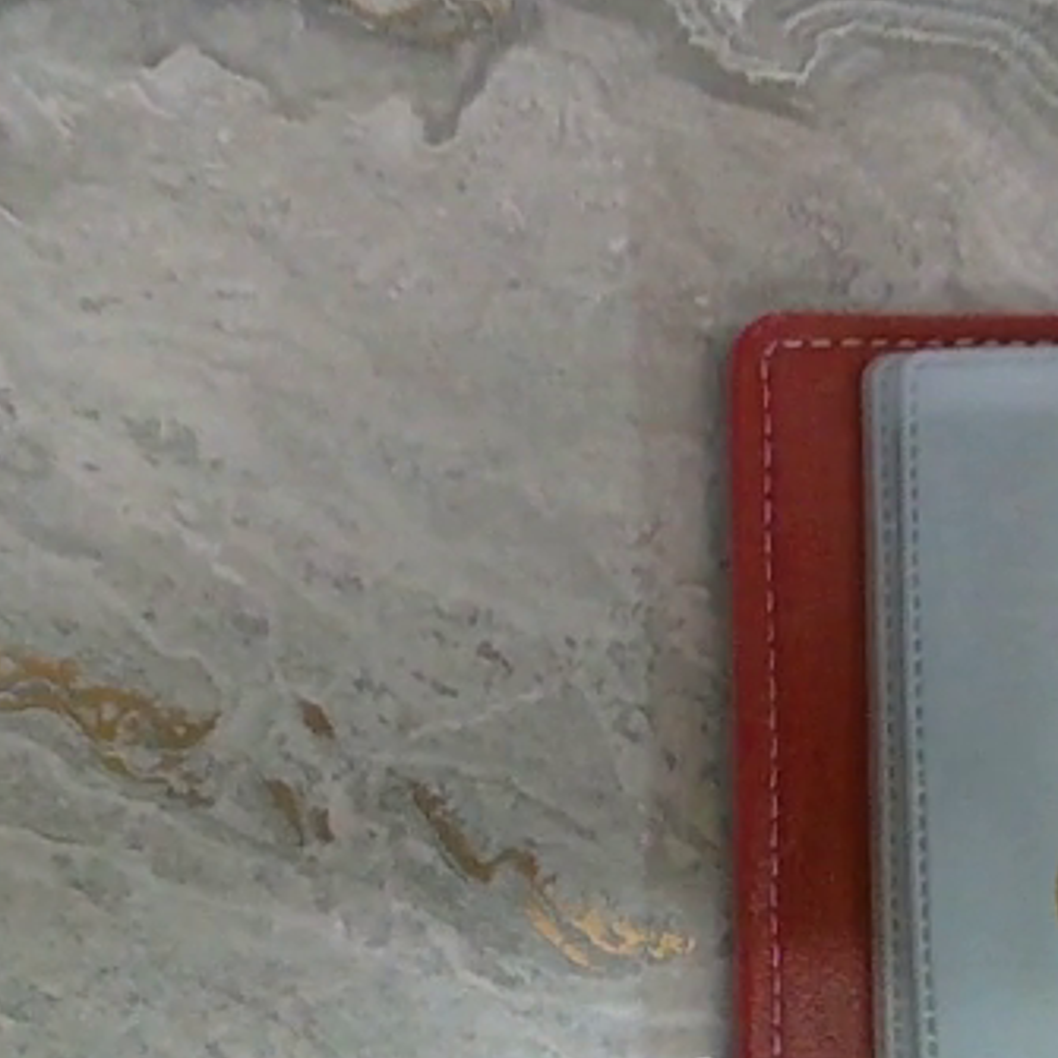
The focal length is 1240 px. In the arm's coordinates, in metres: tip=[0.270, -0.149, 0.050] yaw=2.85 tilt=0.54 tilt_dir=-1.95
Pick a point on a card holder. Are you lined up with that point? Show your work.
Card holder: pixel (806, 727)
Going straight down, the gripper lands at: (443, 749)
Gap right in the picture ≈ 0.038 m
Gap up in the picture ≈ 0.002 m
Picture right, in the arm's axes = (cos(yaw), sin(yaw)) = (cos(2.85), sin(2.85)) = (-0.958, 0.287)
Picture up, in the arm's axes = (-sin(yaw), cos(yaw)) = (-0.287, -0.958)
Move = gap right × picture right + gap up × picture up = 0.038 × (-0.958, 0.287) + 0.002 × (-0.287, -0.958) = (-0.037, 0.009) m
New position = tip + move = (0.270, -0.149) + (-0.037, 0.009) = (0.233, -0.140) m
Length of the move = √((-0.037)² + 0.009²) = 0.038 m
Lined up (within 0.02 m)? 0.038 ≥ 0.02, so no
